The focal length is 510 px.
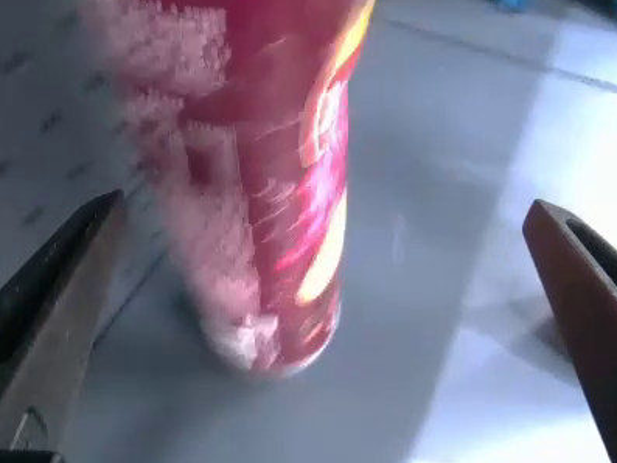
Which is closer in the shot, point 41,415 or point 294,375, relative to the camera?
point 41,415

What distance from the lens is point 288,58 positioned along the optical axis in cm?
10.0

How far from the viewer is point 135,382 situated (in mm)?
233

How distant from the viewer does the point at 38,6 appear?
0.15 m

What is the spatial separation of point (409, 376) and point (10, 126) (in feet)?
0.63

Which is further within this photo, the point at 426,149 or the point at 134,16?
the point at 426,149

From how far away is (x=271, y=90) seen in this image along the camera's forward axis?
0.344 feet

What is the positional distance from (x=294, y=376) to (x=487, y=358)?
93mm

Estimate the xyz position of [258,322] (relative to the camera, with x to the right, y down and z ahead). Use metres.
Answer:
(-0.018, 0.033, 0.184)

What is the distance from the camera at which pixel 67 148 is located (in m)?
0.18

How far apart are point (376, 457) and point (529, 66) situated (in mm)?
316

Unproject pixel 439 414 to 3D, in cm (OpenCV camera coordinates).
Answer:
(5.9, 8.3, 23.1)

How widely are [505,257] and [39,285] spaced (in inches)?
9.84

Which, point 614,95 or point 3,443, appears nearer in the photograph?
point 3,443

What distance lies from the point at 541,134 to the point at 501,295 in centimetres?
13.7

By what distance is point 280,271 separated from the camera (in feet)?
0.53

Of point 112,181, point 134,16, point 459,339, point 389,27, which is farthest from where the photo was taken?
point 389,27

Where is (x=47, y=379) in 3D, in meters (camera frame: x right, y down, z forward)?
(-0.043, 0.024, 0.081)

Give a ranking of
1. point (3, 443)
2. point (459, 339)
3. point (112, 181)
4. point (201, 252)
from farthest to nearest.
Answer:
point (459, 339) > point (112, 181) > point (201, 252) > point (3, 443)

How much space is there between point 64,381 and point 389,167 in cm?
26.2

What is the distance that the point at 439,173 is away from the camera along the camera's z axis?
0.32 metres

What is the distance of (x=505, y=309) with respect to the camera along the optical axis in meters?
0.26

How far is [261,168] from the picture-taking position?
12.3 cm
